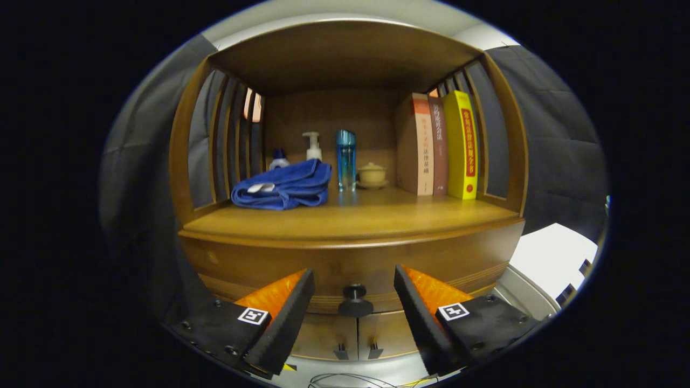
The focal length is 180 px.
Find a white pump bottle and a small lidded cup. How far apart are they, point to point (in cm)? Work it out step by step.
White pump bottle: pixel (312, 146), depth ≈ 48.5 cm
Small lidded cup: pixel (372, 175), depth ≈ 45.7 cm
Offset in the image plane ≈ 19.7 cm
Depth offset = 48.5 - 45.7 = 2.8 cm
Distance = sqrt(offset in the image plane^2 + depth offset^2) = sqrt(19.7^2 + 2.8^2) = 19.9 cm
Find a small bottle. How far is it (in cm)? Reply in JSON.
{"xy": [278, 159], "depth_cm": 48.4}
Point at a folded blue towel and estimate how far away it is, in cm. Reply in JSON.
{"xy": [283, 188], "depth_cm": 28.9}
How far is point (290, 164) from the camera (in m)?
0.525
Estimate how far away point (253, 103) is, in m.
0.382
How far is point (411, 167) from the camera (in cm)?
41.1
